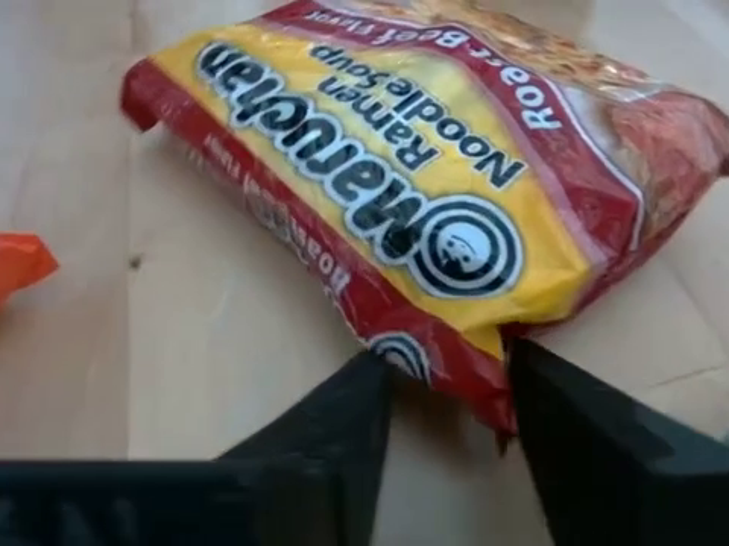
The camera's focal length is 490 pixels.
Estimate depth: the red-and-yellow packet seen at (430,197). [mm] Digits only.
92

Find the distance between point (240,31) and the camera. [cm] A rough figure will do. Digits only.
13

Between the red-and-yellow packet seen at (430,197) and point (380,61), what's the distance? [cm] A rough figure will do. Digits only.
4

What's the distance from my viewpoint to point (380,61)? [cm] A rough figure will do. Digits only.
12

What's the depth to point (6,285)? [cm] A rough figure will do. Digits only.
10

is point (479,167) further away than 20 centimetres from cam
nope

